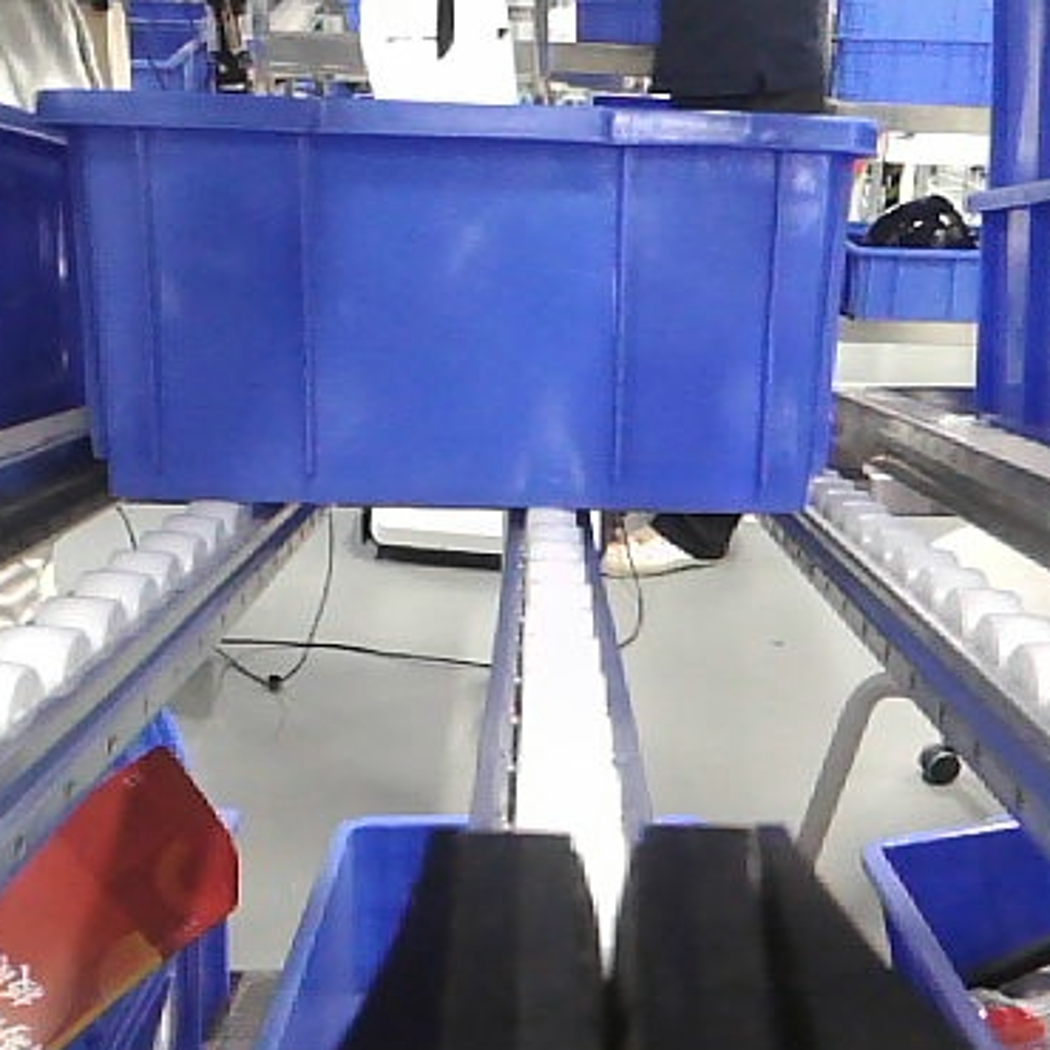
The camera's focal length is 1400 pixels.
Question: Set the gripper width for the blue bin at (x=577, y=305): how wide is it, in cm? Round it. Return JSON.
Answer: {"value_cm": 17}

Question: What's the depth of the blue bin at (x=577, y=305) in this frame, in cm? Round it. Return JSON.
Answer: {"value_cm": 62}

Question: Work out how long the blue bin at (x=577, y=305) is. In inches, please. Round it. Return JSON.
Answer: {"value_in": 13}

